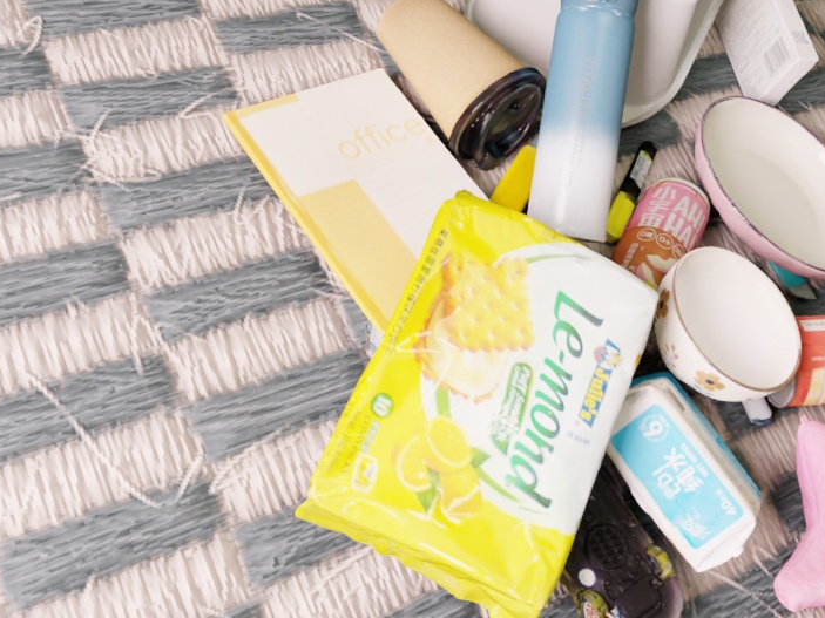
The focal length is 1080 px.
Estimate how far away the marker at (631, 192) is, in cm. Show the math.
Opposite edges: (653, 143), (606, 240)
True size parallel to the image plane: about 9.0 cm
Size in the image = sqrt((653 - 606)^2 + (240 - 143)^2) = 108 px
Depth = focal length * true size / size in the image = 1080 * 9.0 / 108 = 90.0 cm
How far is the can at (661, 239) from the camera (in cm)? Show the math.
Opposite edges: (691, 182), (640, 280)
True size parallel to the image plane: about 8.7 cm
Size in the image = sqrt((691 - 640)^2 + (280 - 182)^2) = 110 px
Depth = focal length * true size / size in the image = 1080 * 8.7 / 110 = 85.4 cm
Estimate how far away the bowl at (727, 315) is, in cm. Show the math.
Opposite edges: (725, 248), (725, 401)
True size parallel to the image plane: about 11.0 cm
Size in the image = 401 - 248 = 153 px
Depth = focal length * true size / size in the image = 1080 * 11.0 / 153 = 77.6 cm
